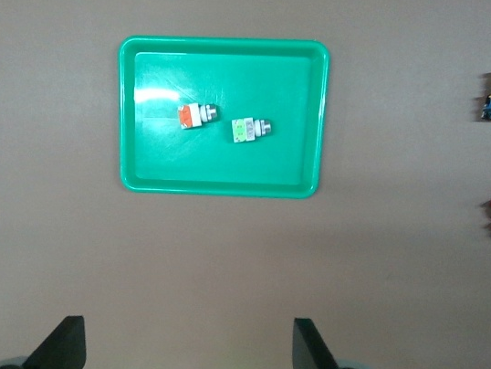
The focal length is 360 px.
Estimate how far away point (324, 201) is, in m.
0.627
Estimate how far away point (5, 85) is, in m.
0.602
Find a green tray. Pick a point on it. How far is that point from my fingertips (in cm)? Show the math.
Where the fingertips would meet: at (189, 339), depth ≈ 16.4 cm
Green tray: at (222, 188), depth ≈ 61.3 cm
Ahead = object depth - fingertip depth = 61.3 - 16.4 = 44.9 cm
Right of the fingertips ≈ 2.8 cm
Down from the fingertips ≈ -9.2 cm
Distance = √(ahead² + right² + down²) = √(44.9² + 2.8² + (-9.2)²) = 45.9 cm
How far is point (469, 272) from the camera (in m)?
0.646
